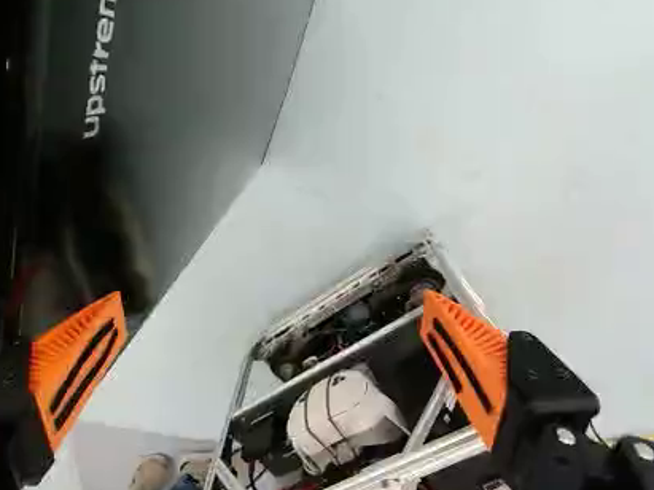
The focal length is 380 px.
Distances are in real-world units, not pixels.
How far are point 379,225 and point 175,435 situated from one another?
38.14 inches

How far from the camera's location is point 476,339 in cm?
15.2

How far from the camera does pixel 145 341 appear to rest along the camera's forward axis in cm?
108.0

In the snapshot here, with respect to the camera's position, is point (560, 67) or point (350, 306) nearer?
point (560, 67)

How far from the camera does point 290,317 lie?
993 millimetres

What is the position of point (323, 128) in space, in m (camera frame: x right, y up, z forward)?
(-0.009, 0.260, 0.832)

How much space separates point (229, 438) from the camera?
0.71m

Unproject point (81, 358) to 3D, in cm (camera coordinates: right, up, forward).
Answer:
(-9.4, -4.4, 13.7)

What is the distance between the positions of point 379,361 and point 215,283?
1.635 feet

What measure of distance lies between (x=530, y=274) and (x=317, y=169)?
55.9 cm

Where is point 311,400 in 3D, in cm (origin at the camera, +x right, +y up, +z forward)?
(-2.9, -25.0, 63.7)

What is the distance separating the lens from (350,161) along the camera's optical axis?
0.86 metres

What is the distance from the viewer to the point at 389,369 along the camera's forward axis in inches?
27.06

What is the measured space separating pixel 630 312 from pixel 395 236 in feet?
1.92

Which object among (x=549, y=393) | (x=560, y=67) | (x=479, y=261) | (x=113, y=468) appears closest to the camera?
(x=549, y=393)

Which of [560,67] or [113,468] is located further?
[113,468]

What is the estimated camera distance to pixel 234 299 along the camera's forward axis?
3.323 feet

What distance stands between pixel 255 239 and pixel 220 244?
0.09 metres

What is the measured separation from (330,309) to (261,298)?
18.8 cm

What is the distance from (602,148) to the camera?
0.86 meters

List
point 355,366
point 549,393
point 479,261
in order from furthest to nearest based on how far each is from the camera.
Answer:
point 479,261
point 355,366
point 549,393

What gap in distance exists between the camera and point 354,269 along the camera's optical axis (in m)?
0.98

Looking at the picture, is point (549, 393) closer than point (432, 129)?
Yes
